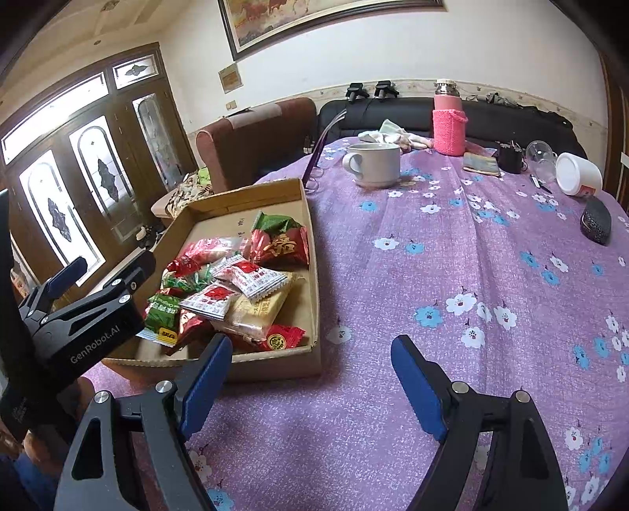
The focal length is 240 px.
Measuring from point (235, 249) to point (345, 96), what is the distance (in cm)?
173.3

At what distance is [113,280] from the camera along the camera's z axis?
11.2 centimetres

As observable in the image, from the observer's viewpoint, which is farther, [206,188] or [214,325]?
[206,188]

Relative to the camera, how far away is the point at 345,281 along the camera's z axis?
225 millimetres

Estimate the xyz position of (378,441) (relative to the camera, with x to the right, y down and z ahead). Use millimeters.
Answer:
(41, 103, 116)

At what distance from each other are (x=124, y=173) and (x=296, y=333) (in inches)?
125.35

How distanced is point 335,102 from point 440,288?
1.735 metres

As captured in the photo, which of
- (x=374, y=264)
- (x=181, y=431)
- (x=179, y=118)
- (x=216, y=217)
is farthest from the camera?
(x=179, y=118)

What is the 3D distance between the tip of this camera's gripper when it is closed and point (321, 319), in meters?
0.069

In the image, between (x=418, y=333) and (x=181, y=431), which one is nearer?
(x=181, y=431)

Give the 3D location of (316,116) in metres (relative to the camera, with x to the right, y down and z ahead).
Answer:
(0.046, -1.261, 1.672)

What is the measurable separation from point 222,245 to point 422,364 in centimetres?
25.1

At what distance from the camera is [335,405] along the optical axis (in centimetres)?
14.0

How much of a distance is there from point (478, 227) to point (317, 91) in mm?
1916

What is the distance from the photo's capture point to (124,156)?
200.5cm

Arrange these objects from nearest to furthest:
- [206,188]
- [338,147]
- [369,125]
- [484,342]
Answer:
[484,342]
[338,147]
[369,125]
[206,188]

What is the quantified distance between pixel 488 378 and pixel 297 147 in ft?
5.869

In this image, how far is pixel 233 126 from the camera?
1161mm

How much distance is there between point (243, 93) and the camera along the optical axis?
6.167ft

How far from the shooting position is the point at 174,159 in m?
2.622

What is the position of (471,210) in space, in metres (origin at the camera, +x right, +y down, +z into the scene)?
(0.213, -0.081, 0.262)

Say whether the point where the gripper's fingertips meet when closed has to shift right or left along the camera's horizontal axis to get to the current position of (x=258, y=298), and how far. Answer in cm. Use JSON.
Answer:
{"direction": "left", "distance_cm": 4.3}

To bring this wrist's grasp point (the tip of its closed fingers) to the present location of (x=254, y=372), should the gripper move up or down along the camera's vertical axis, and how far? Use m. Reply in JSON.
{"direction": "down", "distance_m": 0.032}

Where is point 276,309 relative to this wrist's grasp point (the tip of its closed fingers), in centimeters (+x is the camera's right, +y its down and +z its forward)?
(-2.8, -0.7, 5.5)

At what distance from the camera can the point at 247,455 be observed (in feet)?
0.391

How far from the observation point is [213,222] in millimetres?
371

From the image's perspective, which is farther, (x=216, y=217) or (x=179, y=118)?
(x=179, y=118)
